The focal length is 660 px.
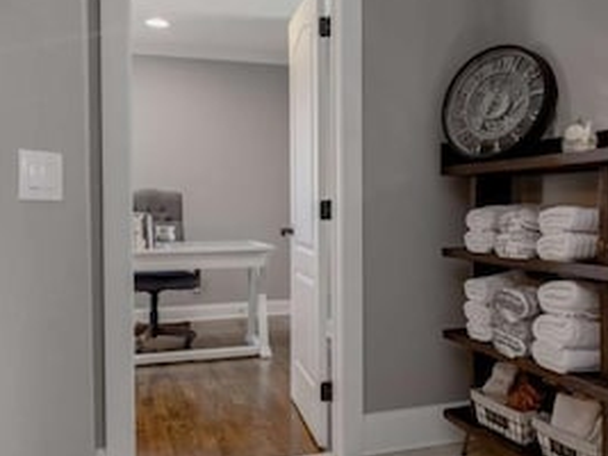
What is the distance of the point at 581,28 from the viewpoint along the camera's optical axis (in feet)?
7.49

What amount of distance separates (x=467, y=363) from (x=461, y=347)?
0.10 metres

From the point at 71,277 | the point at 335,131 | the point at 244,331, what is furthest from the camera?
the point at 244,331

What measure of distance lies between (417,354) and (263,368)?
1.77 m

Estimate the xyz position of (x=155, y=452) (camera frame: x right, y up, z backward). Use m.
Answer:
(-0.61, -0.96, -2.92)

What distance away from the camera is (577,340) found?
1949mm

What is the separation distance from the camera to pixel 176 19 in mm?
4879

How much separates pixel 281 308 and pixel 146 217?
202 centimetres

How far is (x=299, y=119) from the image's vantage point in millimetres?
3319

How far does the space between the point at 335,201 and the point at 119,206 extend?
0.84m

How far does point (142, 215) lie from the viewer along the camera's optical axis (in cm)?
463

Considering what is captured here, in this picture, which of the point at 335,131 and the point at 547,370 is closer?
the point at 547,370

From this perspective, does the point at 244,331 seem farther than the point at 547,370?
Yes

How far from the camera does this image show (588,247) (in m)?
1.99

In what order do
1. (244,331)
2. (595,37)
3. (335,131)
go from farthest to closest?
(244,331)
(335,131)
(595,37)

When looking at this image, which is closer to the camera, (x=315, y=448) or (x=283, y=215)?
(x=315, y=448)

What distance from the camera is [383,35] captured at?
8.88 ft

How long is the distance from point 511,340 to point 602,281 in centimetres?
53

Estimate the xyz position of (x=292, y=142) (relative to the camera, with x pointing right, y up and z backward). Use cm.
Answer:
(-4, 46, -356)

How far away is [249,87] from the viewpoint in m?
6.06

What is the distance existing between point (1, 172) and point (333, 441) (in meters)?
1.77

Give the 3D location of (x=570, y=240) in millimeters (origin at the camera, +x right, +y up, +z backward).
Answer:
(843, -39, -1983)

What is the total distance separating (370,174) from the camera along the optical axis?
2.71 metres
